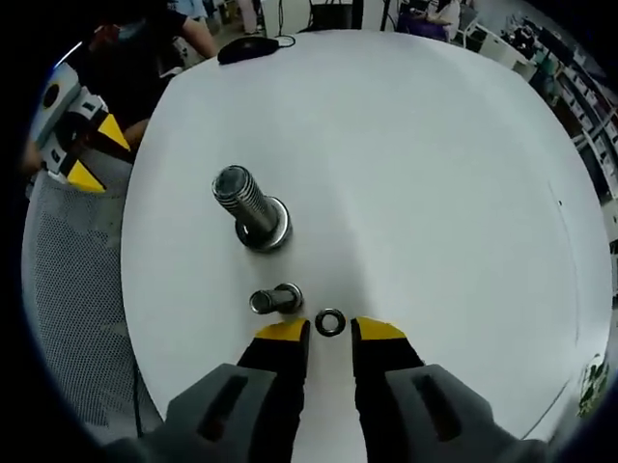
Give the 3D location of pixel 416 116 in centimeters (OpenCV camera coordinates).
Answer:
(10.3, -12.3, 17.8)

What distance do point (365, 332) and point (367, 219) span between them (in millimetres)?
80

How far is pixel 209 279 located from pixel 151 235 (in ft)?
0.28

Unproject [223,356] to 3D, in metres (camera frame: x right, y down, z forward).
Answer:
(-0.071, 0.093, 0.115)

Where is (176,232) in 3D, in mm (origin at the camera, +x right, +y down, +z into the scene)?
(-126, 3, 144)

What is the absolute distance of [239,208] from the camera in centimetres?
8.5

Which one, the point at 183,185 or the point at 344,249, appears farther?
the point at 183,185

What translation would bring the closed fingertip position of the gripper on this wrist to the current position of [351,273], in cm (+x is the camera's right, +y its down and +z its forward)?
(0.9, -2.6, 0.4)

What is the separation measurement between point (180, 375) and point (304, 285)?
14.3 cm

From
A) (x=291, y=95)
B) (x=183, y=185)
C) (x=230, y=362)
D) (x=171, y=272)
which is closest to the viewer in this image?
(x=230, y=362)

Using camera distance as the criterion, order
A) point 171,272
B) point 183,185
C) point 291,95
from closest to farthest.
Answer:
point 171,272, point 183,185, point 291,95

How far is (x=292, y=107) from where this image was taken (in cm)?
18.3

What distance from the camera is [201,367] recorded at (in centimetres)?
11.1

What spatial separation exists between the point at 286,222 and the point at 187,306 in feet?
0.34

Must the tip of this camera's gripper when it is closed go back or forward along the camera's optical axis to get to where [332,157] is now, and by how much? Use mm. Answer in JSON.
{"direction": "forward", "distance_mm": 32}

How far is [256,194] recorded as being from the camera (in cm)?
8.7

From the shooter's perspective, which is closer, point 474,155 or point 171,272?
point 171,272

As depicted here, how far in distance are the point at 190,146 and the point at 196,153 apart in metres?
0.02

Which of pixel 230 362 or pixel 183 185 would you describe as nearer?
pixel 230 362

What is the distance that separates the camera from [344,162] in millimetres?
158

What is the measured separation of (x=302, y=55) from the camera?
228mm

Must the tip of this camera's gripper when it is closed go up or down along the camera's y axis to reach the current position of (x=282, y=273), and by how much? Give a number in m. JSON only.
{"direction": "up", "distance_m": 0.026}

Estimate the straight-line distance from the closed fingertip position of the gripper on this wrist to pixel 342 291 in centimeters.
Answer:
1.5

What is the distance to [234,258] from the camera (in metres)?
0.14

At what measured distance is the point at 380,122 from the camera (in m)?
0.17

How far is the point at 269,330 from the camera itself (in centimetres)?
9.2

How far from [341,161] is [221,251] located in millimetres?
117
